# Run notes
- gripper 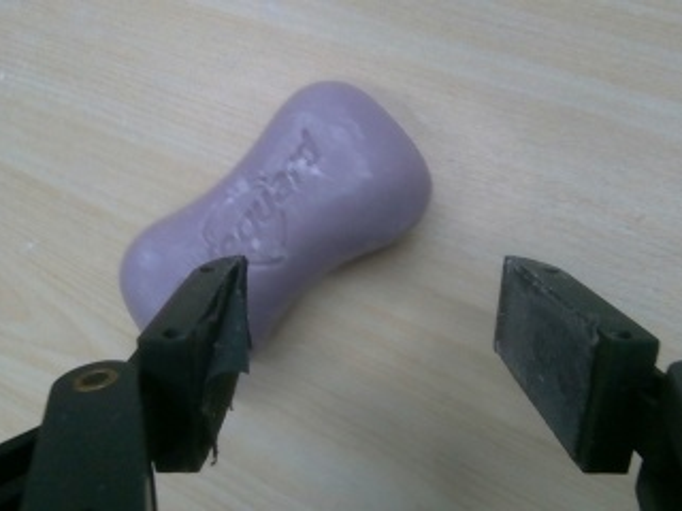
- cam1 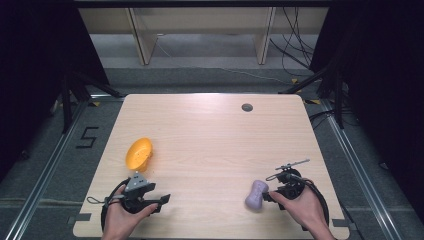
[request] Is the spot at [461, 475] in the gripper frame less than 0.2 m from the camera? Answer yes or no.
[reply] yes
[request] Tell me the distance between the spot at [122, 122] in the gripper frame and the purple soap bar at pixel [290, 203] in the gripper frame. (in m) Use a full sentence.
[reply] The distance separating the spot at [122, 122] in the gripper frame and the purple soap bar at pixel [290, 203] in the gripper frame is roughly 0.08 m.
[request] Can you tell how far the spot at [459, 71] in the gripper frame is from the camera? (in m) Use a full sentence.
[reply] Along the camera's viewing axis, the spot at [459, 71] in the gripper frame is 0.14 m out.
